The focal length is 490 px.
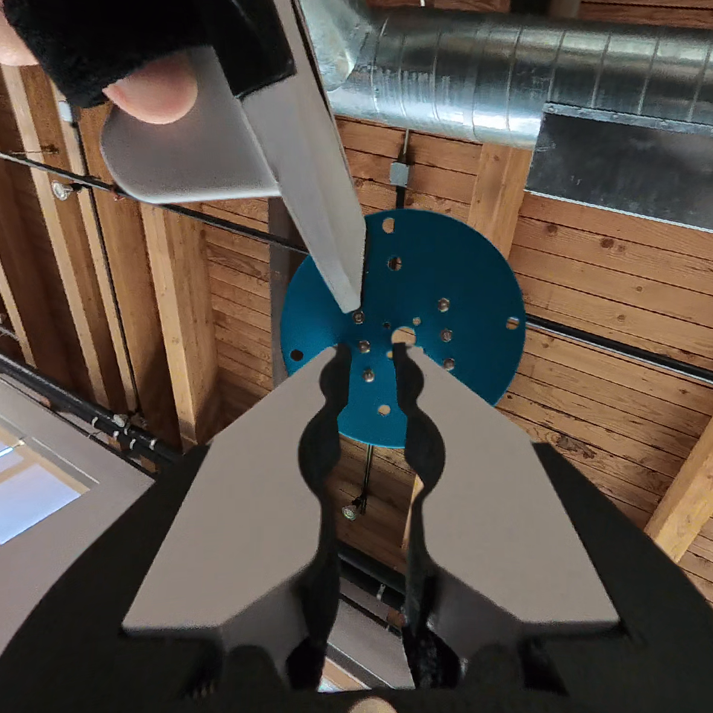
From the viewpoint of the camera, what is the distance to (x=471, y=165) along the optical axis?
7.509ft

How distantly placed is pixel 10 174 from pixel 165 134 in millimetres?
5592

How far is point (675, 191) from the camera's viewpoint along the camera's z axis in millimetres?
1307

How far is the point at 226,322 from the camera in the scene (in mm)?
3749

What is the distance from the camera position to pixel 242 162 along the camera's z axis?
12.8cm

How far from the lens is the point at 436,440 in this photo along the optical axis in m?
0.095

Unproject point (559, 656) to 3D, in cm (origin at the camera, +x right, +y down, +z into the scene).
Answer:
(2.5, 3.7, 5.7)

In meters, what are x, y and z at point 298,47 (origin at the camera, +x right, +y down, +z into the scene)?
(-0.013, -0.070, 0.118)

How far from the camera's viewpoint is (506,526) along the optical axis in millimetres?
75

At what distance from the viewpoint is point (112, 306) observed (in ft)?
13.017

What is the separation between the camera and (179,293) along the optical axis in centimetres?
349.3

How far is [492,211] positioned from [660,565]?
210.3cm

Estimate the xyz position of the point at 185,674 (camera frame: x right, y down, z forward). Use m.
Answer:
(-0.021, 0.039, 0.057)

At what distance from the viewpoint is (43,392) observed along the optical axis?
16.201 ft
